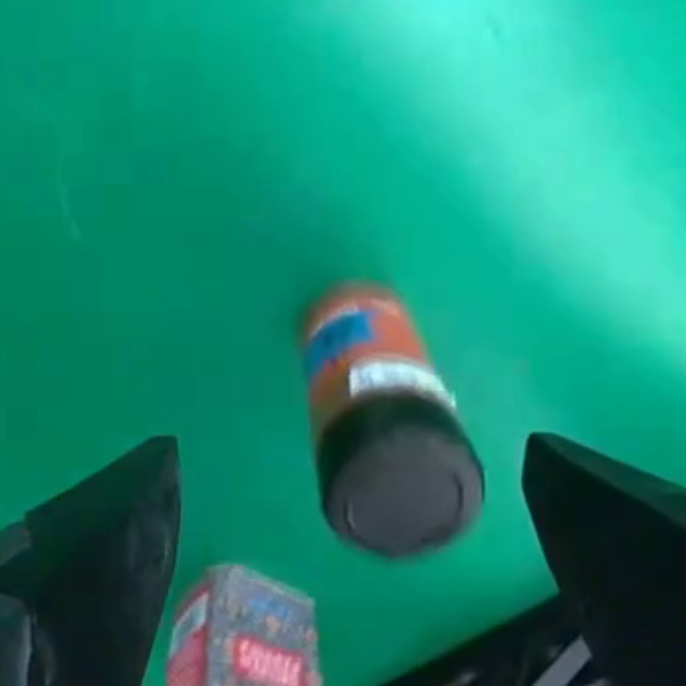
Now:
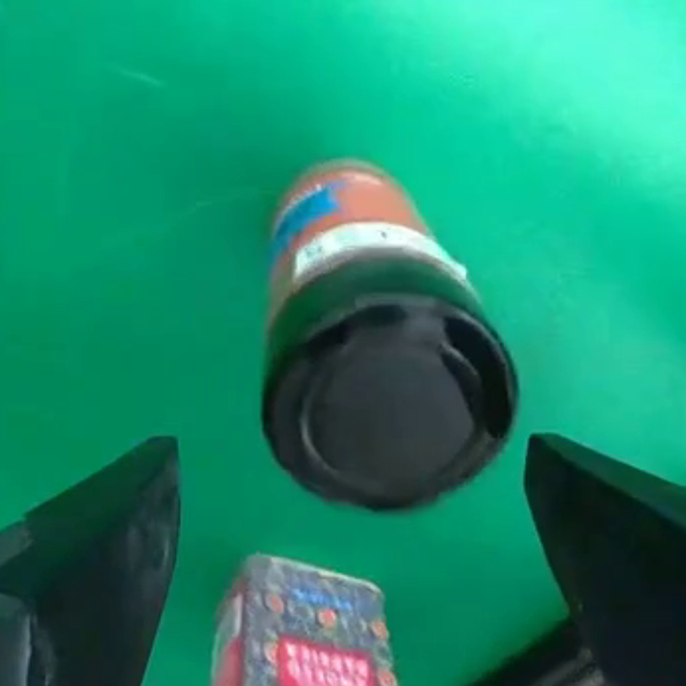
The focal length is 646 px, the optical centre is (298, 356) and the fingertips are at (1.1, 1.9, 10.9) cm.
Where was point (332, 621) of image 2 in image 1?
[275, 626]
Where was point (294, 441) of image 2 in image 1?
[342, 516]
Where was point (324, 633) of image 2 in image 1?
[269, 635]
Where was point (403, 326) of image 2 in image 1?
[426, 449]
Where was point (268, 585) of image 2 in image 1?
[228, 591]
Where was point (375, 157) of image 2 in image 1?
[392, 279]
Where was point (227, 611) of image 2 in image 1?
[189, 604]
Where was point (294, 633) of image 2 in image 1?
[247, 632]
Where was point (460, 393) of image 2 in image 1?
[451, 496]
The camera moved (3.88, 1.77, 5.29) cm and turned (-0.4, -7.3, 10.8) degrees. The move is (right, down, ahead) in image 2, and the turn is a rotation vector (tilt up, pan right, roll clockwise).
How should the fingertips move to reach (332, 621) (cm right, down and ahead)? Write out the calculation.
Match in image 1: (275, 626)
Lens distortion: small
With the camera's turn undone = (275, 626) rotated by (0.4, 7.3, -10.8) degrees = (408, 615)
Shift in x = 408 - 332 = 76 px
Pixels from centre = 408 - 298 = 110 px
Depth = (focal length * move right - pixels from centre * move ahead) / shift = (646 * 3.88 - 110 * 5.29) / 76 = (2506.48 - 581.9) / 76 = 1924.58 / 76 = 25.3 cm
Right of the camera = (x - centre x) * depth / focal length = (332 - 298) * 25.3 / 646 = 1.3 cm
Down from the camera = (y - centre y) * depth / focal length = (621 - 356) * 25.3 / 646 = 10.4 cm
Offset = (right, down, depth) - fingertips = (1.3, 10.4, 25.3) - (1.1, 1.9, 10.9) = (0.2, 8.5, 14.4) cm
Would the fingertips close on that exact spot? no
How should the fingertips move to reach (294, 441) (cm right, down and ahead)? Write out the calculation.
Match in image 1: (342, 516)
Lens distortion: small
With the camera's turn undone = (342, 516) rotated by (0.4, 7.3, -10.8) degrees = (455, 495)
Shift in x = 455 - 294 = 161 px
Pixels from centre = 455 - 298 = 157 px
Depth = (focal length * move right - pixels from centre * move ahead) / shift = (646 * 3.88 - 157 * 5.29) / 161 = (2506.48 - 830.53) / 161 = 1675.95 / 161 = 10.4 cm
Right of the camera = (x - centre x) * depth / focal length = (294 - 298) * 10.4 / 646 = -0.1 cm
Down from the camera = (y - centre y) * depth / focal length = (441 - 356) * 10.4 / 646 = 1.4 cm
Offset = (right, down, depth) - fingertips = (-0.1, 1.4, 10.4) - (1.1, 1.9, 10.9) = (-1.2, -0.5, -0.5) cm
Would the fingertips close on that exact spot? yes
